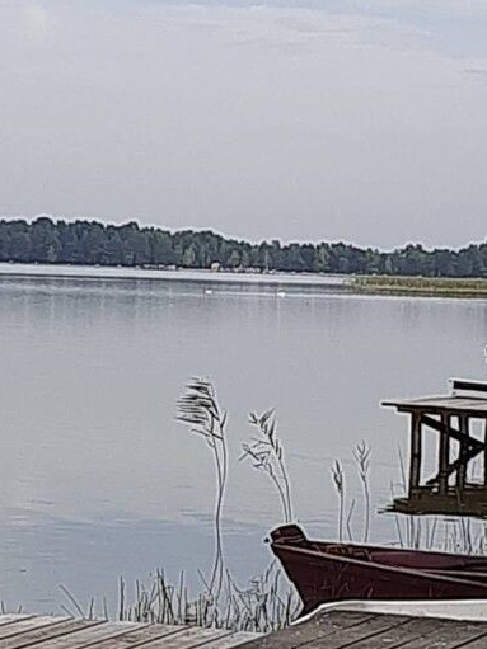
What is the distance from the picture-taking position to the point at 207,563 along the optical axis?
18.5m

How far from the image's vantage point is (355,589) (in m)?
10.0

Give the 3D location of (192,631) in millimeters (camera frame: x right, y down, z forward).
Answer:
(-229, 1381, 8514)

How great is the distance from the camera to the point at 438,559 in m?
10.6

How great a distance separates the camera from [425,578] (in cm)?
973

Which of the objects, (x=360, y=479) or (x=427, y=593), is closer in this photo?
(x=427, y=593)

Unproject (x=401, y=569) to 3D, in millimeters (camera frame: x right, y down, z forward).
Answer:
(826, 1284, 9936)

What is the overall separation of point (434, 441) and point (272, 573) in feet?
48.8

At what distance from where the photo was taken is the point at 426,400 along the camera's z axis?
2646 centimetres

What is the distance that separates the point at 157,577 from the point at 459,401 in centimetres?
1002

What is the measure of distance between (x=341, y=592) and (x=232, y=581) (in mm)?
7010

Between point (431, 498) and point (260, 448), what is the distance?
4918mm

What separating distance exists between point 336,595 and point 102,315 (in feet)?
219

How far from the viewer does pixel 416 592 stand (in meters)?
9.81

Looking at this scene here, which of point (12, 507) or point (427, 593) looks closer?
point (427, 593)

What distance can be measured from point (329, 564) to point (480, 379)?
33.8m

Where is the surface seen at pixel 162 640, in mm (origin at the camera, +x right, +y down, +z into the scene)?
(-353, 1372, 8218)

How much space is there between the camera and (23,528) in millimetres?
20566

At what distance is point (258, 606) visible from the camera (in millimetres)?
13034

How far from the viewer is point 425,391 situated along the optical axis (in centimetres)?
3961
